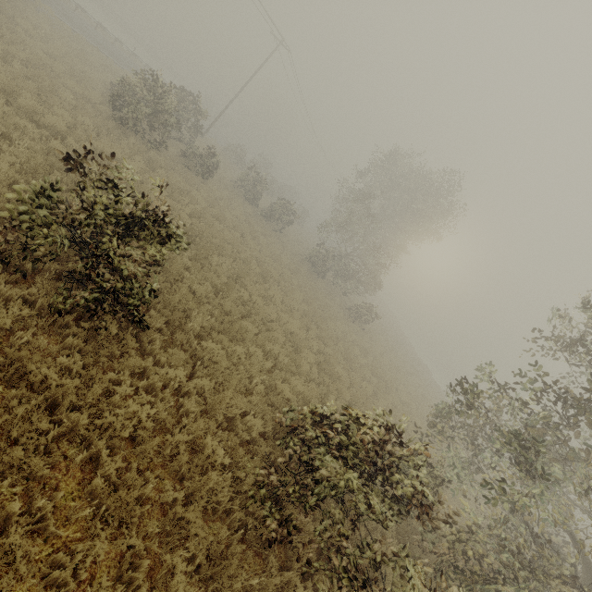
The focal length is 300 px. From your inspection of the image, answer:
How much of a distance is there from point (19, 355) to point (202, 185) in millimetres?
15548

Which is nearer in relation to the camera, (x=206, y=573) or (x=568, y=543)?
(x=206, y=573)

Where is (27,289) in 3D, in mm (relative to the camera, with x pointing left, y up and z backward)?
(4628, 104, -5098)

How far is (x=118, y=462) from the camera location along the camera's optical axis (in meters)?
4.14

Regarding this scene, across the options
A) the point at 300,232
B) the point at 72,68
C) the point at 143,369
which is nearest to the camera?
the point at 143,369

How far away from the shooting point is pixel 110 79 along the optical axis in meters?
19.5

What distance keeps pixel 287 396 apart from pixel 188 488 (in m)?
4.08

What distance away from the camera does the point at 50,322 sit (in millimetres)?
5109

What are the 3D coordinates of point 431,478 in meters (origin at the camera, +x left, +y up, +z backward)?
(-4.09, -5.52, -8.94)

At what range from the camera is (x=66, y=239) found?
476 centimetres

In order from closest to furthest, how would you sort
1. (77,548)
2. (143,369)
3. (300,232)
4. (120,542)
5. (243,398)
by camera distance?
(77,548), (120,542), (143,369), (243,398), (300,232)

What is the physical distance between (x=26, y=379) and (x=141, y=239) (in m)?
2.74

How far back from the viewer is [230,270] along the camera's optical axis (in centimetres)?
1259

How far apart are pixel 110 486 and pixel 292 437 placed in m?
3.62

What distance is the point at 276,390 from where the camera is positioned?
8617mm

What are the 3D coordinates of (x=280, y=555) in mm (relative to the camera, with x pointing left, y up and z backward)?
(283, -4807, -5484)

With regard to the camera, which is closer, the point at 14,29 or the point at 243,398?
the point at 243,398

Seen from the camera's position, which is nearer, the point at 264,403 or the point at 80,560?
the point at 80,560

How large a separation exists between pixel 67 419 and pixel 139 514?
5.43 ft

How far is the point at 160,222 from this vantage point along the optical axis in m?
5.22

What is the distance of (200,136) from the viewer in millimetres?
31062

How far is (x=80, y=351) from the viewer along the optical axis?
17.1 feet

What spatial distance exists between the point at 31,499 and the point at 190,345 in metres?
4.29
